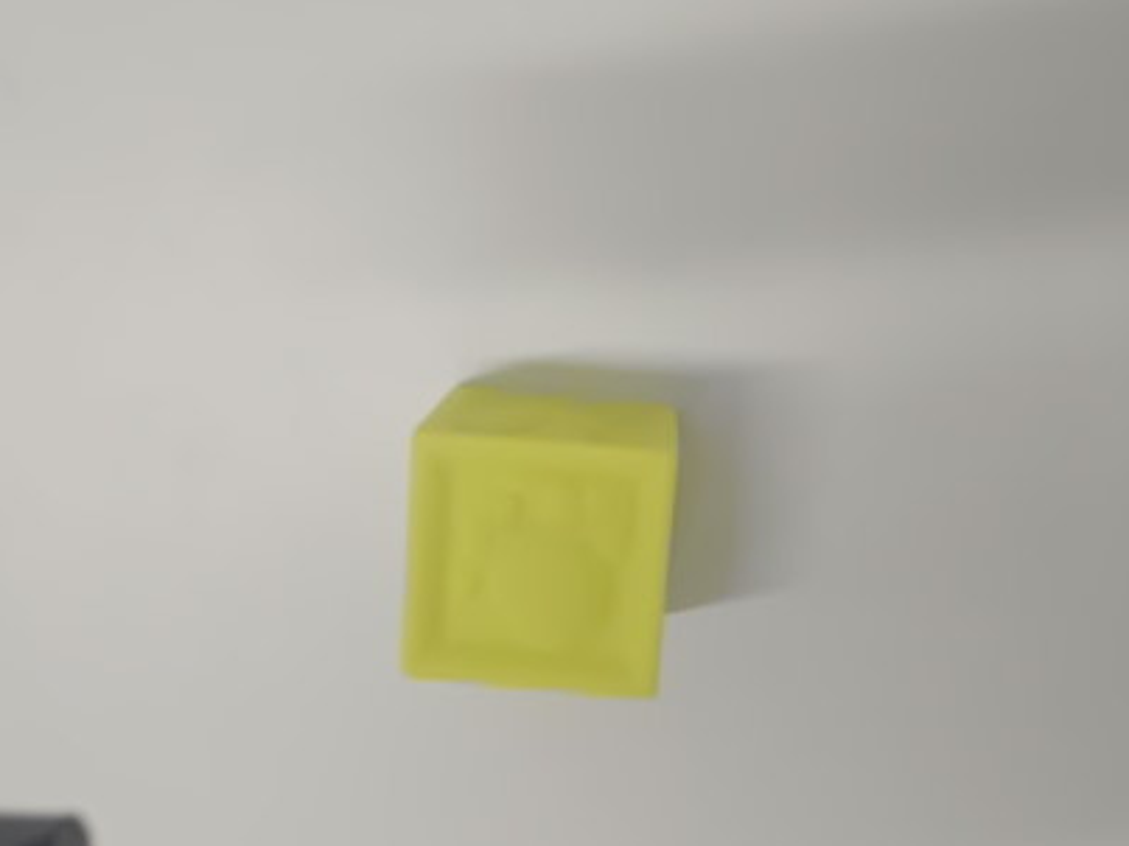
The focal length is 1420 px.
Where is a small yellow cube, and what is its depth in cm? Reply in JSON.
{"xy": [539, 494], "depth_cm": 29.3}
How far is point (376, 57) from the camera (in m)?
0.317
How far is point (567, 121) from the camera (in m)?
0.320
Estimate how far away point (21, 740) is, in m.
0.357
